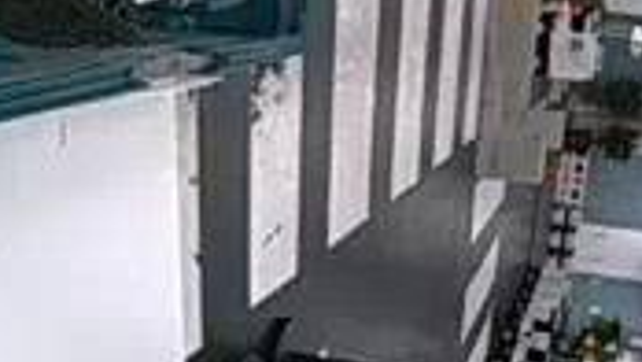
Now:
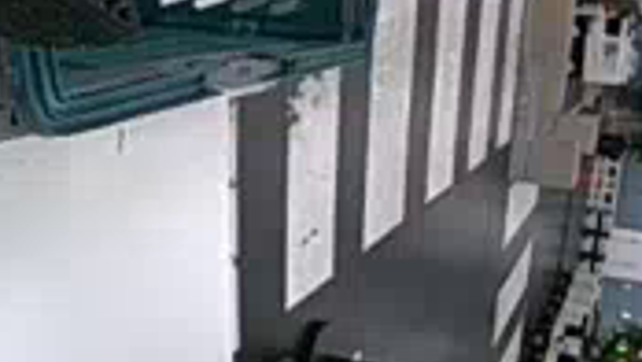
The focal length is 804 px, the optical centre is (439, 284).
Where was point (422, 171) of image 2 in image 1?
[387, 168]
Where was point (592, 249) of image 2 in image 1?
[559, 244]
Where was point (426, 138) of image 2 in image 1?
[390, 134]
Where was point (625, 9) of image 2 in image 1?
[589, 5]
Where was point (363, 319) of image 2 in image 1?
[329, 316]
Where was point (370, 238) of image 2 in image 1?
[335, 235]
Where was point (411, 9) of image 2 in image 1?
[374, 5]
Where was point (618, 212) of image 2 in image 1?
[585, 207]
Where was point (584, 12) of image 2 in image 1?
[549, 9]
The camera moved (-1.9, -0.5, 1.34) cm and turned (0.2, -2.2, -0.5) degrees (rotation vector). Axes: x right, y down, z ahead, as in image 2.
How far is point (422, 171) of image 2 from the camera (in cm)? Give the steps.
Same point in image 1: (387, 168)
Lens distortion: small
With the camera's turn undone = (387, 168) rotated by (-0.2, 2.2, 0.5) degrees = (419, 171)
Disparity in x = 419 - 422 = -3 px, too small to triangulate
Depth: about 406.4 cm
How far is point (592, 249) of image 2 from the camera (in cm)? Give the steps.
Same point in image 1: (559, 244)
Lens distortion: small
With the camera's turn undone = (559, 244) rotated by (-0.2, 2.2, 0.5) degrees = (591, 248)
Disparity in x = 591 - 592 = -1 px, too small to triangulate
Depth: about 1420.0 cm
